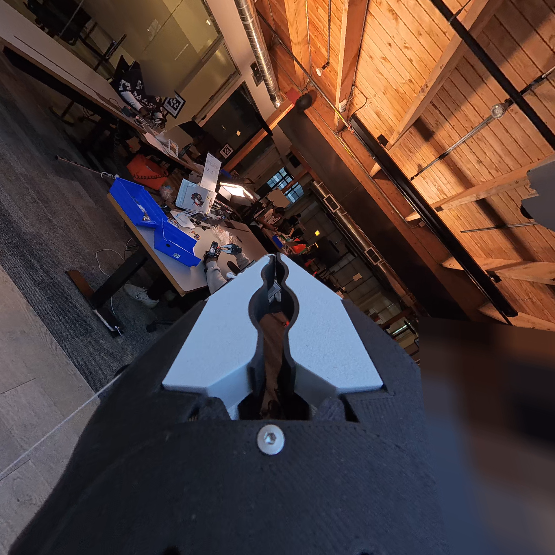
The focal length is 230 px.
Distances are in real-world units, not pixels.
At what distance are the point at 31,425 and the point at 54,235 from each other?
1301 mm

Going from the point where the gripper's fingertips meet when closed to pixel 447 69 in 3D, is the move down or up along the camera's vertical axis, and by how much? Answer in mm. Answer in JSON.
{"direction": "up", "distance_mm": 1882}

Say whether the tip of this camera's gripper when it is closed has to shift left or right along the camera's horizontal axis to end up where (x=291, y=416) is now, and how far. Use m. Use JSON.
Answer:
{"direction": "right", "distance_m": 0.131}

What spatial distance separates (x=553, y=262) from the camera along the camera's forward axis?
109.78 inches

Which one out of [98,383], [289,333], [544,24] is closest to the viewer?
[289,333]

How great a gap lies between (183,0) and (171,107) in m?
1.784

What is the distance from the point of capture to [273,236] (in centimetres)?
471.4

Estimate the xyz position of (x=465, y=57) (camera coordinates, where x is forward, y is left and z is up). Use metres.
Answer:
(2.077, -1.680, 1.964)

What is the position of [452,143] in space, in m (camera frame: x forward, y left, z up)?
(2.893, -2.178, 1.661)

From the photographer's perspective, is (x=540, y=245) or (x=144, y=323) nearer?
(x=144, y=323)

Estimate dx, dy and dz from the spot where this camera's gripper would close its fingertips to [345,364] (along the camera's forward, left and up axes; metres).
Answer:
(-0.083, -0.021, -0.041)

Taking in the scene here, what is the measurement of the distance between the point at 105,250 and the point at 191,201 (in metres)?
0.945

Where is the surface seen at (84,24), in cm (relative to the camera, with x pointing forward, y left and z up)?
(319.9, 265.5, 348.1)

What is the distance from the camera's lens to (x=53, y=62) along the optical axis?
1756 mm

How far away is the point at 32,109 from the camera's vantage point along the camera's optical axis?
7.992 ft

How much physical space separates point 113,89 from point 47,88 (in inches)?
46.33

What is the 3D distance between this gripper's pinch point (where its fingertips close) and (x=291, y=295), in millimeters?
58

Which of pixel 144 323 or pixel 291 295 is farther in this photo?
pixel 144 323

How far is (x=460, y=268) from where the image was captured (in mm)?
4382

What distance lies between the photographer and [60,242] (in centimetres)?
170.9

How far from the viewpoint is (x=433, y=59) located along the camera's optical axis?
7.757 feet

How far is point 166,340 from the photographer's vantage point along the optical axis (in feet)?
0.258

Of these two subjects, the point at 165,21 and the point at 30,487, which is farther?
the point at 165,21

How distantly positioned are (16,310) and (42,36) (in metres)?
2.358

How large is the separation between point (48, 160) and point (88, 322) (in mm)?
1749

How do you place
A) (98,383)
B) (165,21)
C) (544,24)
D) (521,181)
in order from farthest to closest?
1. (165,21)
2. (521,181)
3. (544,24)
4. (98,383)

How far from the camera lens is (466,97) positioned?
2.322m
